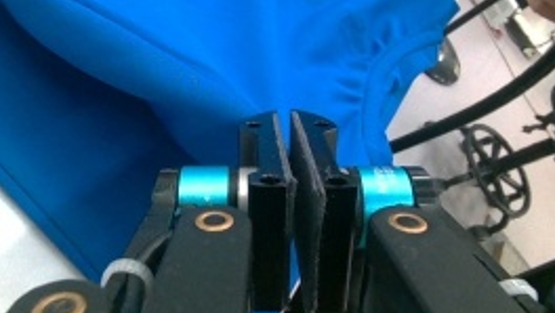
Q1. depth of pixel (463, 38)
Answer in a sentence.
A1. Pixel (463, 38) is at a depth of 89.2 in.

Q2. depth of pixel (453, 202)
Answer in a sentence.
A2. Pixel (453, 202) is at a depth of 59.5 in.

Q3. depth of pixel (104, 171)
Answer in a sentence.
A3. Pixel (104, 171) is at a depth of 5.8 in.

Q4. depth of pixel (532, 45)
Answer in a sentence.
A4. Pixel (532, 45) is at a depth of 110.2 in.

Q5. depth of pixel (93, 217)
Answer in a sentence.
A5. Pixel (93, 217) is at a depth of 5.5 in.

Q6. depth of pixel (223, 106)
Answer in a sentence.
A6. Pixel (223, 106) is at a depth of 5.1 in.

